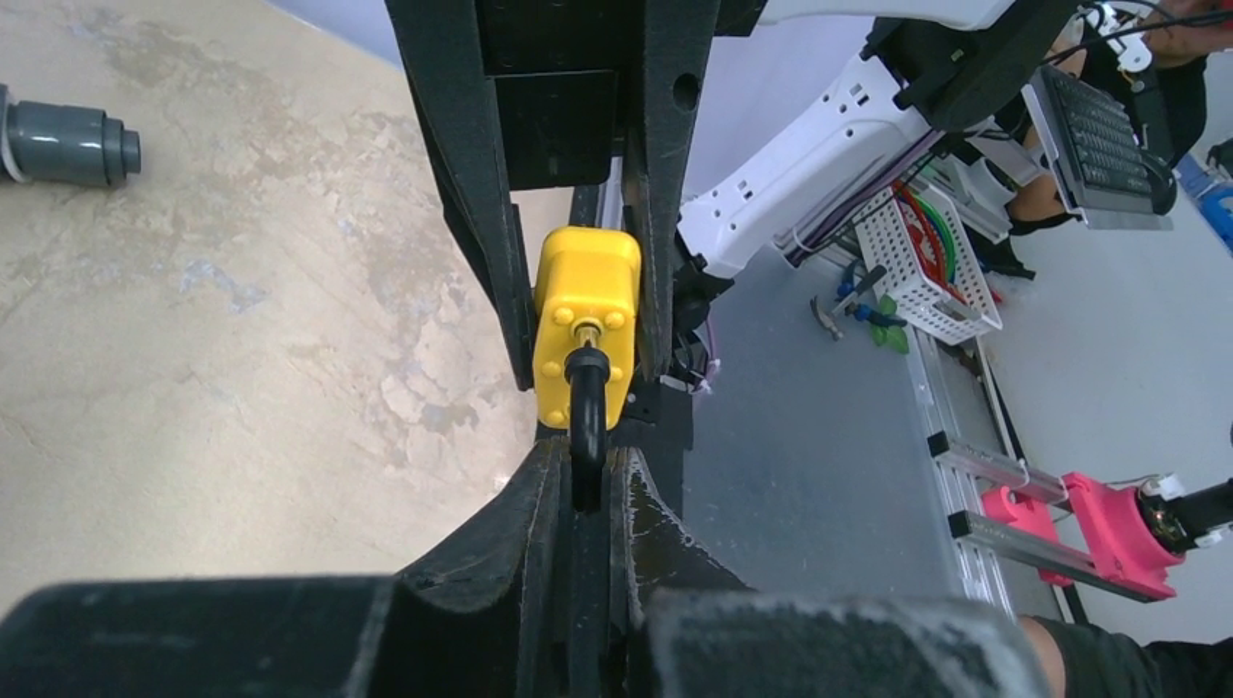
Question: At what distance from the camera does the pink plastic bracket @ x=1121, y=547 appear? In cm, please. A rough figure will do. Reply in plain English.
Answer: In this image, the depth of the pink plastic bracket @ x=1121, y=547 is roughly 85cm.

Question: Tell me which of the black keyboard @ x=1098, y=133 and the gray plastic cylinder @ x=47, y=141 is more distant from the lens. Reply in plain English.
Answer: Between the black keyboard @ x=1098, y=133 and the gray plastic cylinder @ x=47, y=141, the object deeper in the scene is the black keyboard.

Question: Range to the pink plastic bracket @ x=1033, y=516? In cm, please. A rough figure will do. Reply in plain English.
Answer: The pink plastic bracket @ x=1033, y=516 sits 85cm from the camera.

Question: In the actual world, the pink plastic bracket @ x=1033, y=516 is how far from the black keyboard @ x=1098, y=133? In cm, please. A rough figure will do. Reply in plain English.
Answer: The black keyboard @ x=1098, y=133 lies at a distance from the pink plastic bracket @ x=1033, y=516 of about 50cm.

